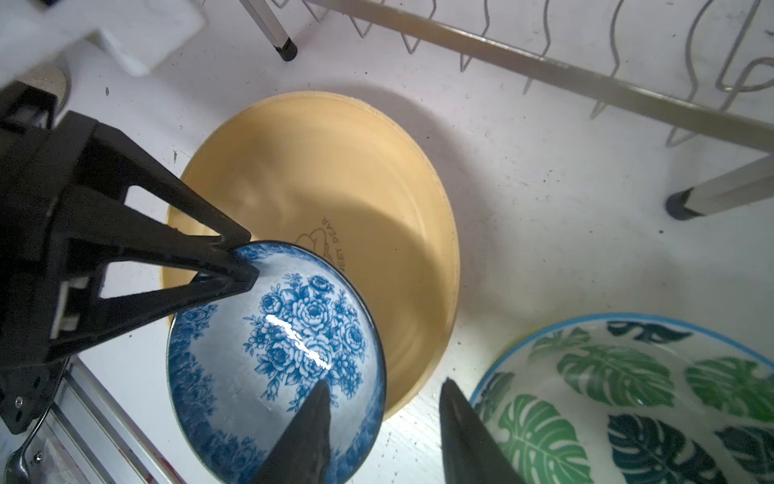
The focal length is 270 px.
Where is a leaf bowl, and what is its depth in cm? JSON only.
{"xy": [619, 399], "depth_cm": 13.1}
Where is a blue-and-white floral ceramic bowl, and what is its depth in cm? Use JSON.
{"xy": [256, 345], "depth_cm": 16.1}
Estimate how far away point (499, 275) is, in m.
0.181
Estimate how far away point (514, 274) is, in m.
0.179
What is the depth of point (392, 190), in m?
0.172
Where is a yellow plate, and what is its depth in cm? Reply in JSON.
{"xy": [310, 167], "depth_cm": 18.7}
